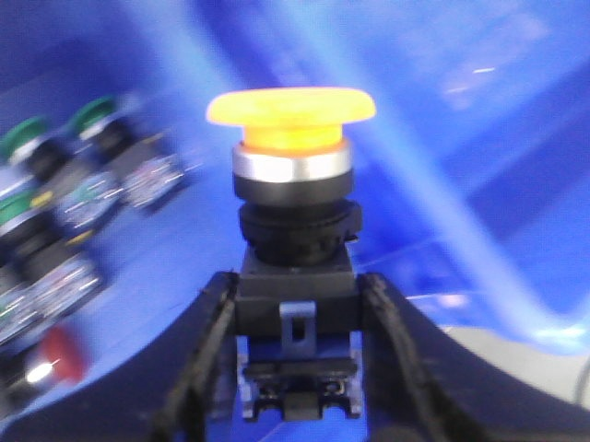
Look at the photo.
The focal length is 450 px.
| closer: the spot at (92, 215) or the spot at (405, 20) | the spot at (92, 215) |
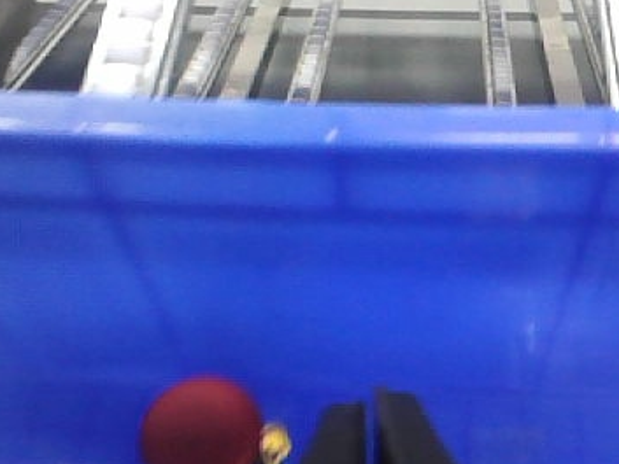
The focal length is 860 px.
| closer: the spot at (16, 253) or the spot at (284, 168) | the spot at (284, 168) |
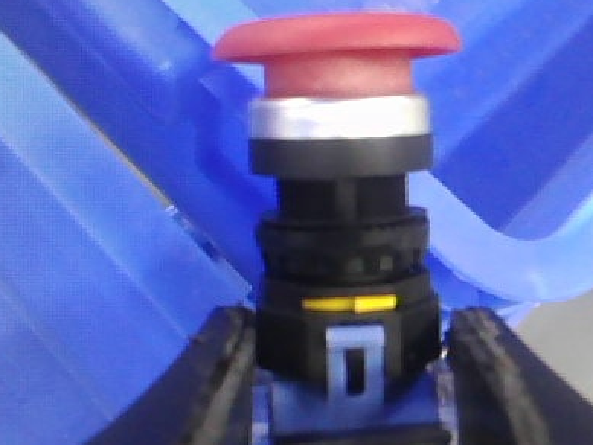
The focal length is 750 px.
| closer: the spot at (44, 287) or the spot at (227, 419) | the spot at (227, 419) |
